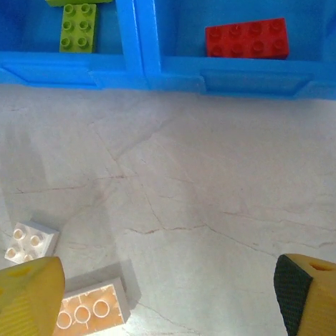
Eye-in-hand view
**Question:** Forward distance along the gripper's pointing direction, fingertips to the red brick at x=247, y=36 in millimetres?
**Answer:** Approx. 181 mm.

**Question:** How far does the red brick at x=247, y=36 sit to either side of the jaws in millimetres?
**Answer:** Right: 64 mm.

